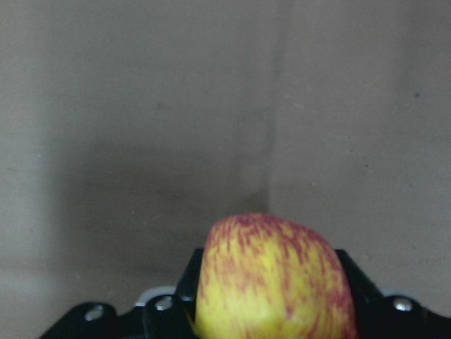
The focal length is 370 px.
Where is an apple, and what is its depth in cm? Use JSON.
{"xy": [273, 283], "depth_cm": 10.7}
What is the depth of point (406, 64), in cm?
15.4
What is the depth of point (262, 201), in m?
0.166
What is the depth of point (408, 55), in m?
0.153
